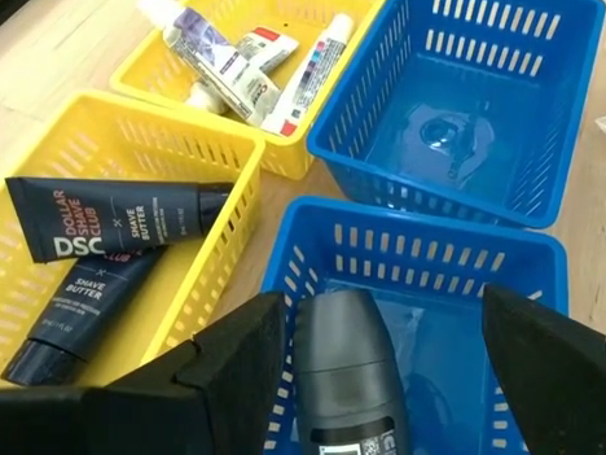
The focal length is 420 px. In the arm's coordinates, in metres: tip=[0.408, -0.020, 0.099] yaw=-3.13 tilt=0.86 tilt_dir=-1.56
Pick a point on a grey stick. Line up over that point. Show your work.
Grey stick: at (352, 370)
Where the gripper would land: (371, 348)
Gap right in the image ≈ -0.007 m
Gap up in the image ≈ -0.008 m
Image right, in the arm's axes = (cos(yaw), sin(yaw)) = (cos(-3.13), sin(-3.13)) = (-1.000, -0.012)
Image up, in the arm's axes = (-sin(yaw), cos(yaw)) = (0.012, -1.000)
Move = gap right · image right + gap up · image up = -0.007 · (-1.000, -0.012) + (-0.008) · (0.012, -1.000) = (0.007, 0.008) m
New position = tip + move = (0.408, -0.020) + (0.007, 0.008) = (0.415, -0.012) m
Distance to move = √(0.007² + 0.008²) = 0.011 m
Lined up already (within 0.02 m)? 0.011 < 0.02, so yes
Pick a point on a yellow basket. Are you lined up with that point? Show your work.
Yellow basket: at (4, 300)
Where the gripper would land: (371, 348)
Gap right in the image ≈ -0.172 m
Gap up in the image ≈ 0.028 m
Image right, in the arm's axes = (cos(yaw), sin(yaw)) = (cos(-3.13), sin(-3.13)) = (-1.000, -0.012)
Image up, in the arm's axes = (-sin(yaw), cos(yaw)) = (0.012, -1.000)
Move = gap right · image right + gap up · image up = -0.172 · (-1.000, -0.012) + 0.028 · (0.012, -1.000) = (0.172, -0.026) m
New position = tip + move = (0.408, -0.020) + (0.172, -0.026) = (0.580, -0.046) m
Distance to move = √(0.172² + (-0.026)²) = 0.174 m
Lined up (within 0.02 m)? 0.174 ≥ 0.02, so no
